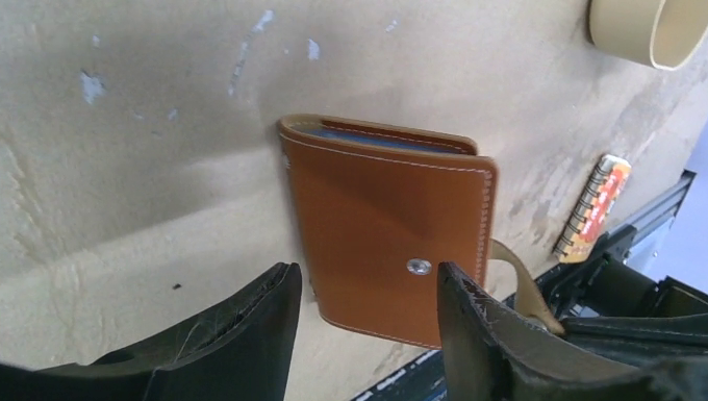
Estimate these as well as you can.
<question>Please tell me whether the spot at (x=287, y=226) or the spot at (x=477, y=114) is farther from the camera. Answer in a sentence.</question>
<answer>Of the spot at (x=287, y=226) and the spot at (x=477, y=114), the one sitting further away is the spot at (x=477, y=114).</answer>
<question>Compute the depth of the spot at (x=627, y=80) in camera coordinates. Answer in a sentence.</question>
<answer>The scene depth at the spot at (x=627, y=80) is 34.3 cm.</answer>
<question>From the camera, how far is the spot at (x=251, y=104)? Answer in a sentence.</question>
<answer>The estimated depth of the spot at (x=251, y=104) from the camera is 15.8 cm.</answer>
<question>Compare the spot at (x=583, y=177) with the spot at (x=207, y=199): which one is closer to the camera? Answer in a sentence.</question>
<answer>Between the spot at (x=207, y=199) and the spot at (x=583, y=177), the nearer to the camera turns out to be the spot at (x=207, y=199).</answer>
